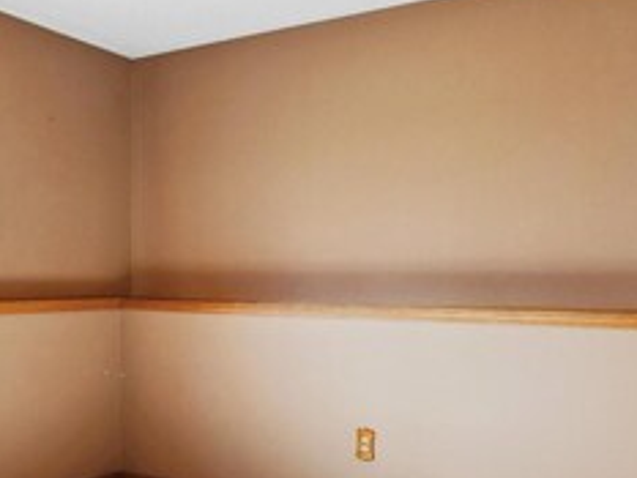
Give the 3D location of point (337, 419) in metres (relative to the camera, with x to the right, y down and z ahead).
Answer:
(0.07, 0.75, 3.16)

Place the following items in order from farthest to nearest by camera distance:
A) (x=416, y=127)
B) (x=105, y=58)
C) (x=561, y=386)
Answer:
1. (x=105, y=58)
2. (x=416, y=127)
3. (x=561, y=386)

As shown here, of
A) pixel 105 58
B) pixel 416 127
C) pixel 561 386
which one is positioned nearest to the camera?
pixel 561 386

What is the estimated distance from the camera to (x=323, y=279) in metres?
3.43

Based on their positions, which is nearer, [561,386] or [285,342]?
[561,386]

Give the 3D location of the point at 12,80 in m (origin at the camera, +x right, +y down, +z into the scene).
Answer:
(-1.33, -0.68, 3.37)

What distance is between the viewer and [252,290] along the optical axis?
11.9 feet

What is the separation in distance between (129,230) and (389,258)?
1.47 meters

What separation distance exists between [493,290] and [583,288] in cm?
34

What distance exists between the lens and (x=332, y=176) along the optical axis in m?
3.43

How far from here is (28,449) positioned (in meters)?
3.29

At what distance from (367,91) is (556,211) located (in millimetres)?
963

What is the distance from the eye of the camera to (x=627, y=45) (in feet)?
9.20

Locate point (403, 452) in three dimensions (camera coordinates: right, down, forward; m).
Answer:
(0.33, 0.84, 3.00)

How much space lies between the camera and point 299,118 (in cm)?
353

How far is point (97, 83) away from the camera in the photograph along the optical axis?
3.84m

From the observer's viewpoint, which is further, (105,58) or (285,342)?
(105,58)

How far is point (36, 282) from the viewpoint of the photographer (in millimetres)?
3437

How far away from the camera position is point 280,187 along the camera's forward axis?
3.56 metres

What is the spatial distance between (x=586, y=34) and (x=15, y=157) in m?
2.36

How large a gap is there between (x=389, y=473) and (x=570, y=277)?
103 centimetres
